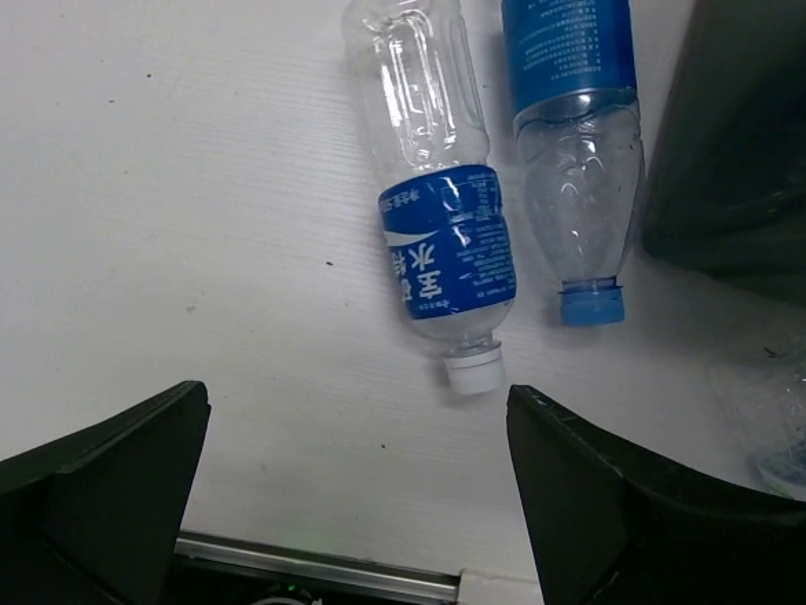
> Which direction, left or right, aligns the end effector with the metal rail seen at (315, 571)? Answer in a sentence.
Aligning the TCP with the metal rail seen at (315, 571) requires a shift to the left.
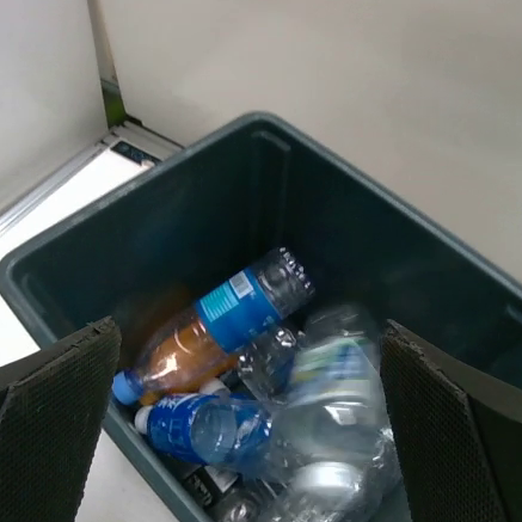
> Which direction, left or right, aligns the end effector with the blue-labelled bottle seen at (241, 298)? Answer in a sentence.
Aligning the TCP with the blue-labelled bottle seen at (241, 298) requires a shift to the left.
